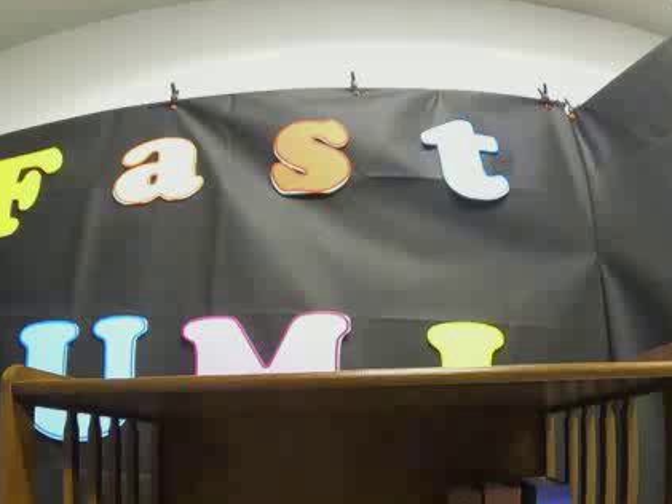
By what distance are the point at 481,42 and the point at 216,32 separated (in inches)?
35.21

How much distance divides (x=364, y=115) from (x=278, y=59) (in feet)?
1.596

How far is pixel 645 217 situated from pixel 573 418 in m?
0.735

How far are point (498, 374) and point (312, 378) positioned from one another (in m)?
0.130

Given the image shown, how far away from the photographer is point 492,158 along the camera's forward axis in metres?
1.232

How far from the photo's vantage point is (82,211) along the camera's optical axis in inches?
46.68

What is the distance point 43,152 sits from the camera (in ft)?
4.289

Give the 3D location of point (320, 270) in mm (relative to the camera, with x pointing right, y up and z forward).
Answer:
(-32, -43, 1080)

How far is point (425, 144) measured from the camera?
4.105 ft

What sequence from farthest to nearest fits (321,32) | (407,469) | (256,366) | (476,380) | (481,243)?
(321,32) → (481,243) → (256,366) → (407,469) → (476,380)

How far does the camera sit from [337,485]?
613mm

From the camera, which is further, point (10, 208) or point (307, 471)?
point (10, 208)

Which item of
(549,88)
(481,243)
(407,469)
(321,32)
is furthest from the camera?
(321,32)

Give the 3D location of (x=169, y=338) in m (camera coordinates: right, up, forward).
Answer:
(-0.338, -0.195, 1.013)

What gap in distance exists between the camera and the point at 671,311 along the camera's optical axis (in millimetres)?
909

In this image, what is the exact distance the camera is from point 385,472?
0.618 m

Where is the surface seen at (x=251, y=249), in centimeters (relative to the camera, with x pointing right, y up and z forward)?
(-17.7, 0.9, 110.9)

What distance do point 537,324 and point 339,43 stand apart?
3.910ft

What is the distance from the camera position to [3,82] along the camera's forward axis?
1.767m

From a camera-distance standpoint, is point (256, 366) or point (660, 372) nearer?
point (660, 372)

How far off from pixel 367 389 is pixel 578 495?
31.4 centimetres

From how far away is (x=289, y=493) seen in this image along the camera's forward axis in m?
0.611

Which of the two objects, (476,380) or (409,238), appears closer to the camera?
(476,380)
